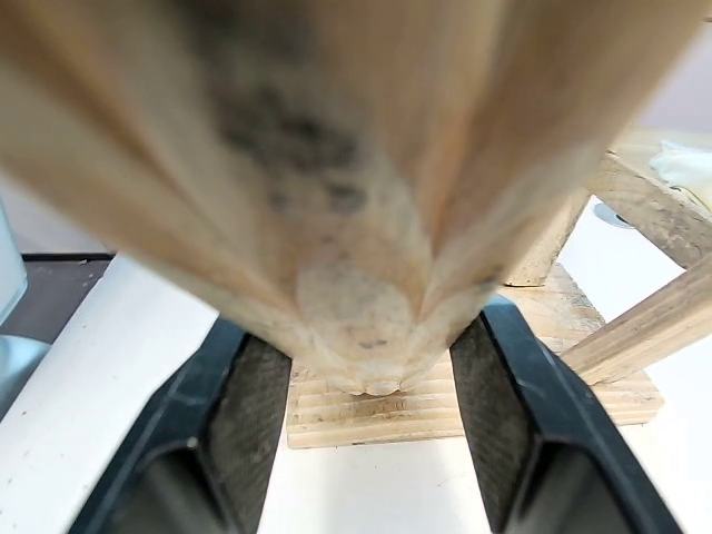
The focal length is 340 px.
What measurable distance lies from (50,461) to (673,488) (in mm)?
341

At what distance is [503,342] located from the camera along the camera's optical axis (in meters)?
0.06

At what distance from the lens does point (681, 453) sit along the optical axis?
0.19 m

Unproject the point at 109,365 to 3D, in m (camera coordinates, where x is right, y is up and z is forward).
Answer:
(-0.174, -0.060, 0.233)

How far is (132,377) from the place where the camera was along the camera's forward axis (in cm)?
22.6

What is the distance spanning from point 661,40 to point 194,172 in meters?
0.05

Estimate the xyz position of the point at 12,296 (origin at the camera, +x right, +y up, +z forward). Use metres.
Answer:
(-0.233, -0.012, 0.222)

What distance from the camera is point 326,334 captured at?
0.218 ft

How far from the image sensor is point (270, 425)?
2.91 inches

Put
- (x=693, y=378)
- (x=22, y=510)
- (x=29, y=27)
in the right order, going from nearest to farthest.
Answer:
(x=29, y=27), (x=22, y=510), (x=693, y=378)

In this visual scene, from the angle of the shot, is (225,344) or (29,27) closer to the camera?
(29,27)

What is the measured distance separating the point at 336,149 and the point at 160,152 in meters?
0.02

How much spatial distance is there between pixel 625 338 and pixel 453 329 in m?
0.15

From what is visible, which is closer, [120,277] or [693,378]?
[693,378]

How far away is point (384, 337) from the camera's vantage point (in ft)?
0.22

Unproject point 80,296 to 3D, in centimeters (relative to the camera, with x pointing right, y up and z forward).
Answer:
(-24.1, -1.5, 28.9)

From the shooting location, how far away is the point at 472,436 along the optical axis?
2.94 inches

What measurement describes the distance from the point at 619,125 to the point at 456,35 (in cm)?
2.3

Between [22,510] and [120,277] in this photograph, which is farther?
[120,277]

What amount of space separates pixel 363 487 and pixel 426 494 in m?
0.03

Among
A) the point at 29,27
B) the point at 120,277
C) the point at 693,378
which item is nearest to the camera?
the point at 29,27

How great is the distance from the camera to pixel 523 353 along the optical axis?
0.206 ft

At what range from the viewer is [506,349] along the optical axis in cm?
6.3
